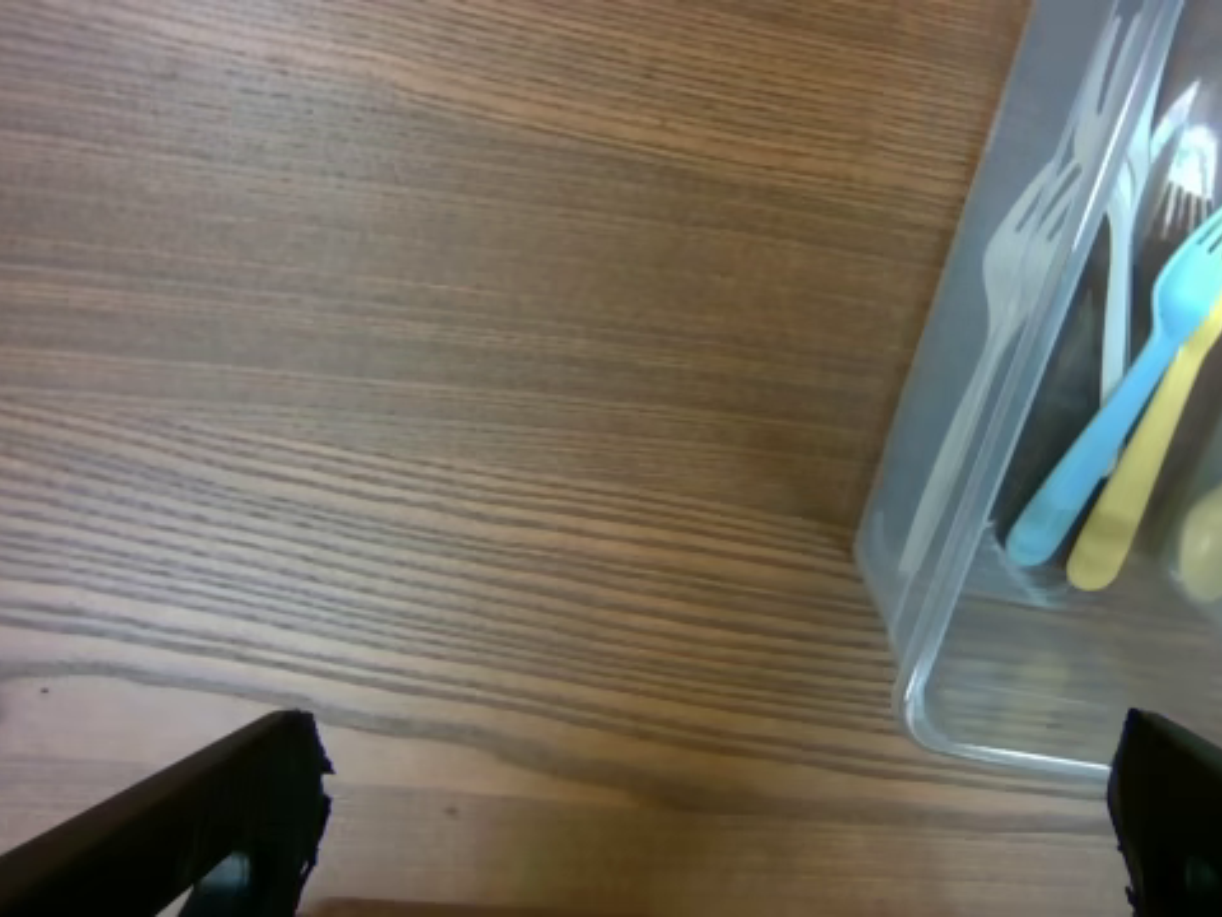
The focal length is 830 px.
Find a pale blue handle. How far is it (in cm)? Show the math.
Pixel: (1052, 513)
Opposite edges: (1017, 564), (1168, 337)
Span in the image = sqrt((1168 - 1017)^2 + (564 - 337)^2) = 273 px
Physical span ≈ 10.7 cm
Depth = focal length * physical span / span in the image = 830 * 10.7 / 273 = 32.5 cm
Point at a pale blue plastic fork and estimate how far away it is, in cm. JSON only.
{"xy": [1197, 271], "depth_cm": 31.2}
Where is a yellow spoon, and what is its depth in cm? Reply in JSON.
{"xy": [1220, 533], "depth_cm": 35.0}
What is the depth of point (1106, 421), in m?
0.325
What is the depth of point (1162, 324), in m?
0.317
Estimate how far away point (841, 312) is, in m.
0.305
